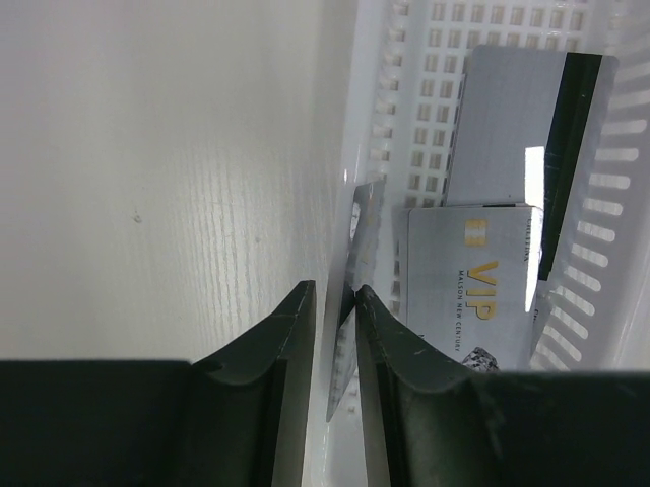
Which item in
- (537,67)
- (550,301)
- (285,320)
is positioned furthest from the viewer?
(550,301)

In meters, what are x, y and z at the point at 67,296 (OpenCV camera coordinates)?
(-0.142, 0.028, 0.212)

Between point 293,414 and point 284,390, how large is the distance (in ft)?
0.056

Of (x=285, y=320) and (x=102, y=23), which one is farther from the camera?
(x=102, y=23)

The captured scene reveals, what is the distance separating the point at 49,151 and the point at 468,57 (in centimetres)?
20.1

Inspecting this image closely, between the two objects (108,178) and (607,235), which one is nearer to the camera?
(607,235)

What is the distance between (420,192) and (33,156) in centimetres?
19.1

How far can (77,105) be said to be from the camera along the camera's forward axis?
188 mm

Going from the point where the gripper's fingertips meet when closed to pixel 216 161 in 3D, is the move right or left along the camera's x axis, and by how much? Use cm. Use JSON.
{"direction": "left", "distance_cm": 5.4}

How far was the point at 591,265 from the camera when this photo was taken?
16.9 centimetres

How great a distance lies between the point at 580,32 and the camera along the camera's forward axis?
0.152 meters

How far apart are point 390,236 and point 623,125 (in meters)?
0.102

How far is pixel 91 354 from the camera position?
0.217 meters

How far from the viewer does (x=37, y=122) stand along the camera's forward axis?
19.3 cm

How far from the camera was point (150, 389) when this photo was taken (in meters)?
0.032

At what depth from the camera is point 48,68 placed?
186mm

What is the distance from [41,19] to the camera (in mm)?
181

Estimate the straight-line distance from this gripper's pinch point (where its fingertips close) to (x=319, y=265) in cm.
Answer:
3.8

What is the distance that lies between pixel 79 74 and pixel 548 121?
0.688 feet

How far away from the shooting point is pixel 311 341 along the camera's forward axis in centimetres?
12.6

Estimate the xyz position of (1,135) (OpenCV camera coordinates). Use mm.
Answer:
(-165, -55, 197)

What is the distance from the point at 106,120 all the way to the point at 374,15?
0.132 meters

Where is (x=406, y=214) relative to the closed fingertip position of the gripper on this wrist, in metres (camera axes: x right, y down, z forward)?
(0.032, -0.032, 0.022)

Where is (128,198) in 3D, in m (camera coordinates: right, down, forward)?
(-0.099, -0.023, 0.194)

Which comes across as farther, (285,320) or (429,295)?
(429,295)

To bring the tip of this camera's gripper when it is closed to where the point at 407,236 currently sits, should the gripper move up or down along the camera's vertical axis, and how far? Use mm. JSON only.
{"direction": "up", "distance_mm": 22}

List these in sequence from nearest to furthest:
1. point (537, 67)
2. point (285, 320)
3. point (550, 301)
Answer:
point (285, 320) < point (537, 67) < point (550, 301)
